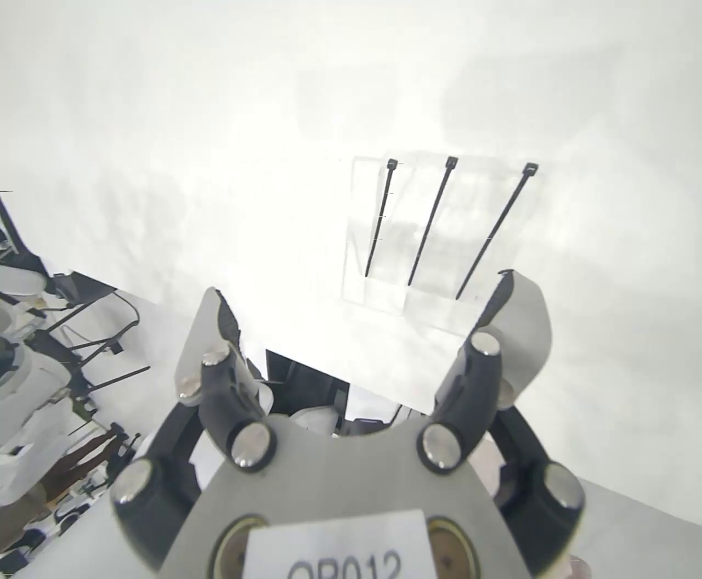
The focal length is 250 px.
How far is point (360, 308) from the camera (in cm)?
22.1
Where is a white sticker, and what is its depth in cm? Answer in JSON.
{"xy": [388, 545], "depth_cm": 4.4}
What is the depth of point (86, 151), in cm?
28.9
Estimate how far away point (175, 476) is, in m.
0.062
